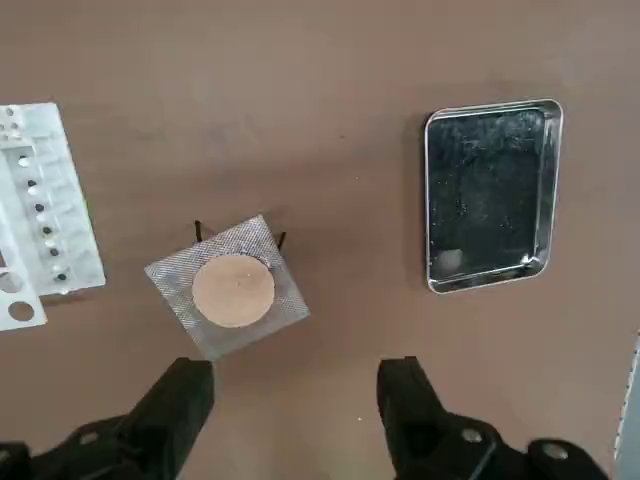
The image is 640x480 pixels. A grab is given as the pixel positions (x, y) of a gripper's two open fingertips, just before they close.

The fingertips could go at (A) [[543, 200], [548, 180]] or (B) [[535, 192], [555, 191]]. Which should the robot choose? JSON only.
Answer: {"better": "B", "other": "too_narrow"}

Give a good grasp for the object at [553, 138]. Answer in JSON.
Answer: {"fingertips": [[529, 211], [558, 205]]}

